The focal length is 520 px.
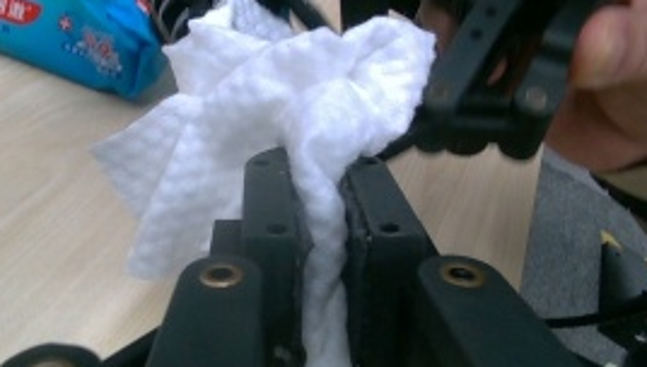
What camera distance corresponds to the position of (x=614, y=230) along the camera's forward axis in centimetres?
160.1

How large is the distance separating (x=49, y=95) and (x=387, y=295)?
0.243 meters

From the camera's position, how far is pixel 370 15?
0.191 meters

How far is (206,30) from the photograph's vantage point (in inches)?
5.30

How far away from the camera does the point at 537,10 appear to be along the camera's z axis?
15.9cm

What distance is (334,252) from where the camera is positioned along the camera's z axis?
9.4 cm

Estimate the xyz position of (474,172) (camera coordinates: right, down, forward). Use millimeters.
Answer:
(97, -8, 358)

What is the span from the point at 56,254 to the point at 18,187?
1.54 inches

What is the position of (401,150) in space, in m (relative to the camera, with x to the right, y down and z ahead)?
(0.019, -0.008, 0.137)

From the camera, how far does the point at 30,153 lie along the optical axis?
232 mm

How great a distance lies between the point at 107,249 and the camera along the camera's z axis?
0.724 ft

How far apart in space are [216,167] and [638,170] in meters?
0.176

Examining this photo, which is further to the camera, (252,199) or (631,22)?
(631,22)

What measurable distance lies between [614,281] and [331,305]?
5.133ft

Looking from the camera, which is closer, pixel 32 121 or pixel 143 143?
pixel 143 143

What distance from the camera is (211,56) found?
0.130 m

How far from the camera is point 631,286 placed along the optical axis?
4.808ft

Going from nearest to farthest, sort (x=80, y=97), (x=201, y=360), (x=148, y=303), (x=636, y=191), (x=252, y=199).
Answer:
(x=201, y=360) → (x=252, y=199) → (x=148, y=303) → (x=636, y=191) → (x=80, y=97)

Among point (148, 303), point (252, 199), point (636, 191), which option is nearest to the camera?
point (252, 199)

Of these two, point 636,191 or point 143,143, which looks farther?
point 636,191

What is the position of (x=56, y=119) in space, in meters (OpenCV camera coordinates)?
(-0.135, -0.032, 0.249)
